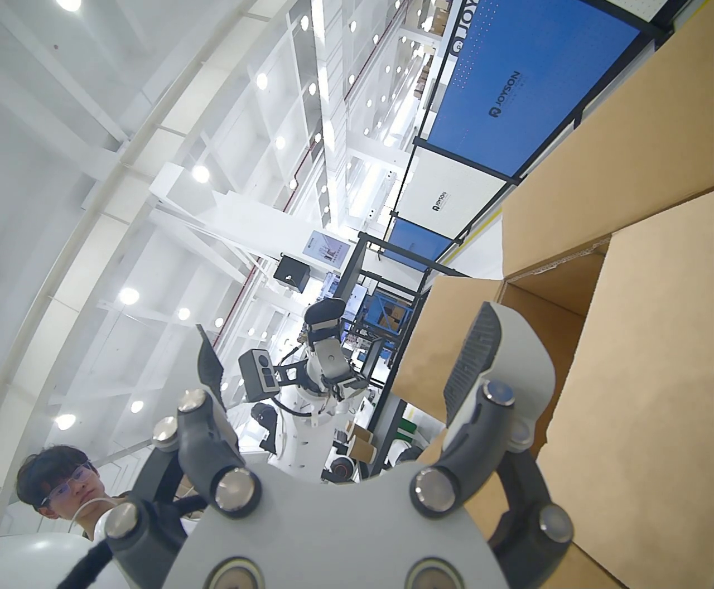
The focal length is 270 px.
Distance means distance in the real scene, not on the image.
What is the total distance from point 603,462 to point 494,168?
3.10 metres

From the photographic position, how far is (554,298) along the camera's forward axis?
35.8 cm

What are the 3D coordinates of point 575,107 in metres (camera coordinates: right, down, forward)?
(1.714, -1.441, 1.812)

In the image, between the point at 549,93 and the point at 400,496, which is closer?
the point at 400,496

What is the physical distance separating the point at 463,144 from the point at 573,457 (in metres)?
2.97

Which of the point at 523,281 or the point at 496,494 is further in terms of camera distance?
the point at 523,281

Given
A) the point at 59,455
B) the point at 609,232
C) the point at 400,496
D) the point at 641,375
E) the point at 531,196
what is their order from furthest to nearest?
the point at 59,455, the point at 531,196, the point at 609,232, the point at 641,375, the point at 400,496

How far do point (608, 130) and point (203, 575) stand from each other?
14.50 inches

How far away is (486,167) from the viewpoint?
2596mm

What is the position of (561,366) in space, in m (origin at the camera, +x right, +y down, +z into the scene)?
(0.299, 0.092, 0.362)

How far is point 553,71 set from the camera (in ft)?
5.50

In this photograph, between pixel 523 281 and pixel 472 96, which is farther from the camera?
pixel 472 96

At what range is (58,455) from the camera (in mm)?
782

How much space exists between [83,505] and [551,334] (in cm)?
126.4

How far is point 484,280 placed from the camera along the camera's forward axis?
16.35 inches

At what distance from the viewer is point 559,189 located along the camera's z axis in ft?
0.91

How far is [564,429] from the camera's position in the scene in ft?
0.60

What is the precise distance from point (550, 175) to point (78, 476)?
1358 mm

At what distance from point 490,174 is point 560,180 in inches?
112.78

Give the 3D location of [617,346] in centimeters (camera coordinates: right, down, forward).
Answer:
(18.4, 3.1, 17.1)

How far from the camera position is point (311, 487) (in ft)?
0.21

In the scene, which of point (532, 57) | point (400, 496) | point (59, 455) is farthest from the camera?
point (532, 57)

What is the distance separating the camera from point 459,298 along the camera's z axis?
0.43 metres
